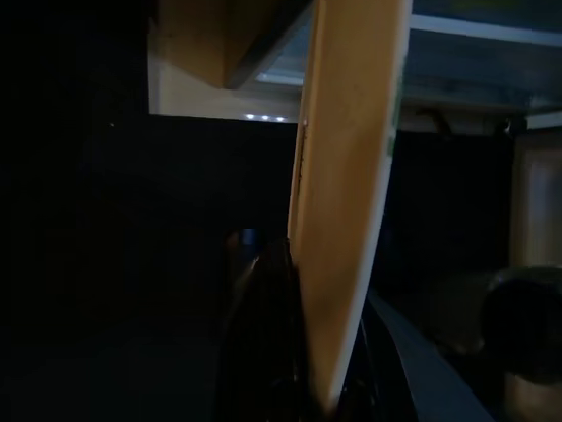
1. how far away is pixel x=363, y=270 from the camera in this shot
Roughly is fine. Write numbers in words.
Six centimetres.
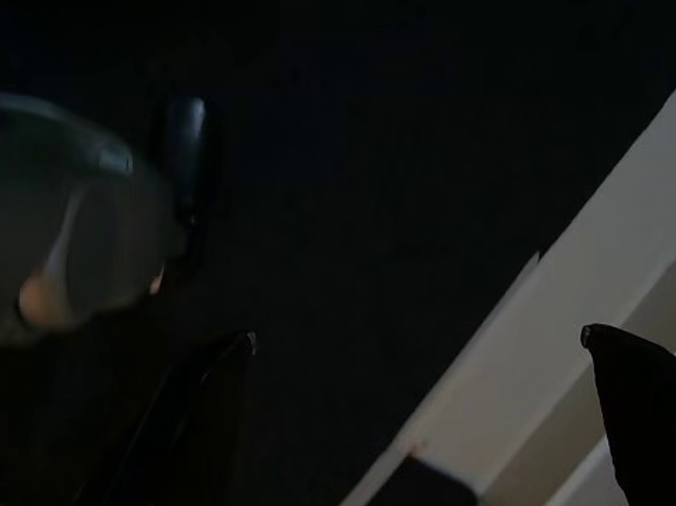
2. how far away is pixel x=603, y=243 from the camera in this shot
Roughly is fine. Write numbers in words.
Sixty centimetres.
